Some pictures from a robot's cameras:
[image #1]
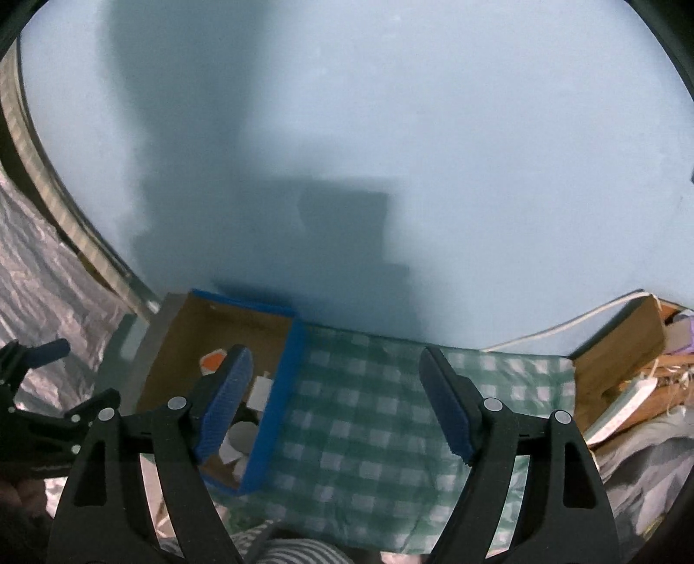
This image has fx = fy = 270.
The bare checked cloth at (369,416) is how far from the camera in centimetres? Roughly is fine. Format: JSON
{"result_cm": 44}
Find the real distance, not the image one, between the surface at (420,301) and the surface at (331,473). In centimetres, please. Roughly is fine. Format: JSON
{"result_cm": 33}
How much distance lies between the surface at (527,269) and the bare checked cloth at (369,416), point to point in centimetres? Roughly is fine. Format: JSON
{"result_cm": 35}
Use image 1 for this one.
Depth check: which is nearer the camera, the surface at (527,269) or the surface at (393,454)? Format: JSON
{"result": "surface at (527,269)"}
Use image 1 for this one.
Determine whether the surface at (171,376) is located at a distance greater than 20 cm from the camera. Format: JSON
{"result": true}
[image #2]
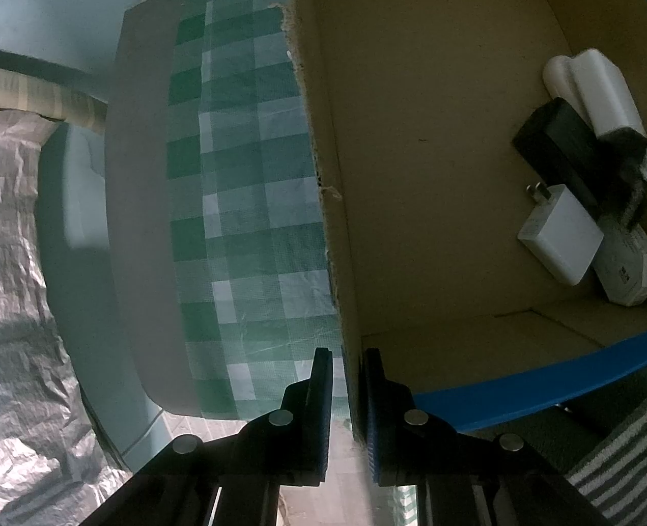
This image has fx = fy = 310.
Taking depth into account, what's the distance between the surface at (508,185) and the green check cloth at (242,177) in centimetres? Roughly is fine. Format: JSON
{"result_cm": 17}
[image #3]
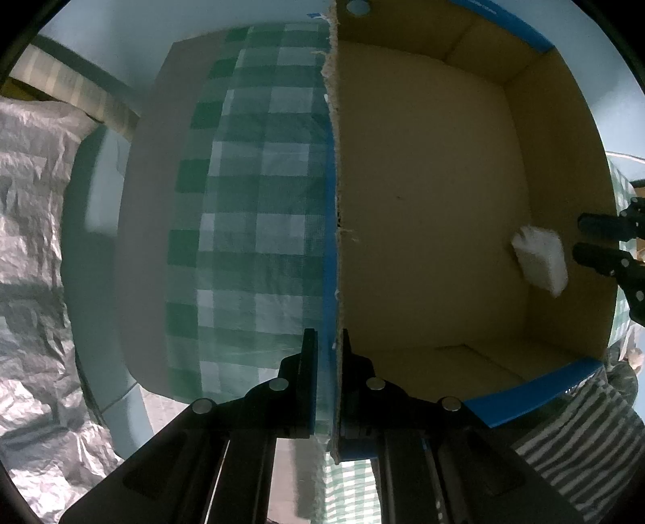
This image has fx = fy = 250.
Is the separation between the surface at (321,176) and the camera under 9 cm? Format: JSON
{"result": false}
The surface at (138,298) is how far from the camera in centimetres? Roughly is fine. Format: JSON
{"result_cm": 18}
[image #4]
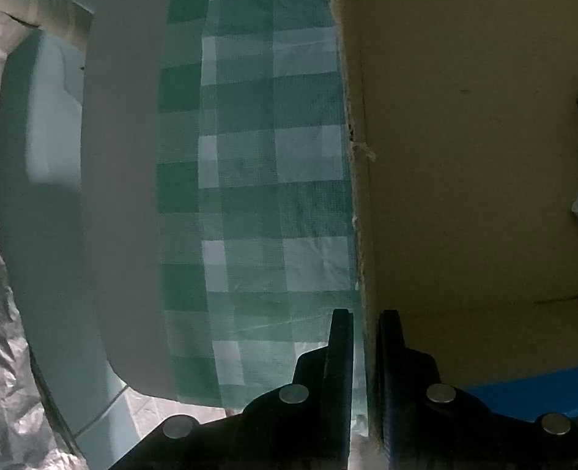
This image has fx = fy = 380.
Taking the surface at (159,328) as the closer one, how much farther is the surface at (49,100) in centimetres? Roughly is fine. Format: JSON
{"result_cm": 19}
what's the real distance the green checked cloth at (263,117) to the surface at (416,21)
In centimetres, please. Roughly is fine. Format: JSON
{"result_cm": 10}
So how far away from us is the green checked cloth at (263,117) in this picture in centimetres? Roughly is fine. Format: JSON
{"result_cm": 20}
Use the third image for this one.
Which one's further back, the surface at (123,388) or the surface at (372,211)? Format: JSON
{"result": "surface at (123,388)"}
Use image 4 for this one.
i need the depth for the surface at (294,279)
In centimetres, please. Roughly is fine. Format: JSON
{"result_cm": 21}
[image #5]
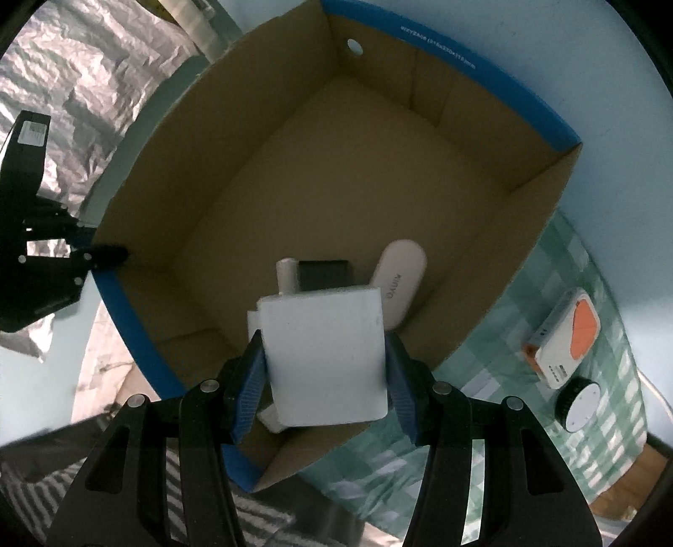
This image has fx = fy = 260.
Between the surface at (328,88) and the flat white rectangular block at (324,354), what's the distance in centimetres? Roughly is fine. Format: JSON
{"result_cm": 27}
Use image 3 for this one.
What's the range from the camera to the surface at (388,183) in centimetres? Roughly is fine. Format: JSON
{"result_cm": 17}
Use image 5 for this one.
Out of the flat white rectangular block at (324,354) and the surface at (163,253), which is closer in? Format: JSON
{"result": "flat white rectangular block at (324,354)"}
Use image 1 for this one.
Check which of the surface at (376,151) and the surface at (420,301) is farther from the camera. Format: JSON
{"result": "surface at (420,301)"}
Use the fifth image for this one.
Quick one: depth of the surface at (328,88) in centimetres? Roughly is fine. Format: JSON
{"result_cm": 24}
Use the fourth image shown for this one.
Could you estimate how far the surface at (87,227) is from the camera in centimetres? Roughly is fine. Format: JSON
{"result_cm": 24}
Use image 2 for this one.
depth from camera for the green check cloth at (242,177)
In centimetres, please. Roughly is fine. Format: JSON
{"result_cm": 20}
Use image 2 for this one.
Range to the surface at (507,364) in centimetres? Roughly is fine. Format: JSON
{"result_cm": 13}
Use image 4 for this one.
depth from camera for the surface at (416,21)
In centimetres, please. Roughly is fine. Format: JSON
{"result_cm": 18}
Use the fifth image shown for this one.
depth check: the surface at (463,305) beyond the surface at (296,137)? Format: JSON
{"result": false}
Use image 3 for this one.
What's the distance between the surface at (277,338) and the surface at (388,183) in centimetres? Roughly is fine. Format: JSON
{"result_cm": 15}
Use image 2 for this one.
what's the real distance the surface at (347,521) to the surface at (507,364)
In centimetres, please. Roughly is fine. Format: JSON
{"result_cm": 126}
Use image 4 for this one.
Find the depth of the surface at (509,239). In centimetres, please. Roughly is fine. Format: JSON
{"result_cm": 18}
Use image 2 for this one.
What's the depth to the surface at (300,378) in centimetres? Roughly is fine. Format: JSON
{"result_cm": 21}
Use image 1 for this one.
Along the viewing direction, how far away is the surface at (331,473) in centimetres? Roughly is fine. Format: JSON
{"result_cm": 39}
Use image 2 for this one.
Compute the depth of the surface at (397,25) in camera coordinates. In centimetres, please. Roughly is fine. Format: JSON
{"result_cm": 17}
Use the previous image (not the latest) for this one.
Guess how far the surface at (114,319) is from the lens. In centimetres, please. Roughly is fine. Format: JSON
{"result_cm": 24}
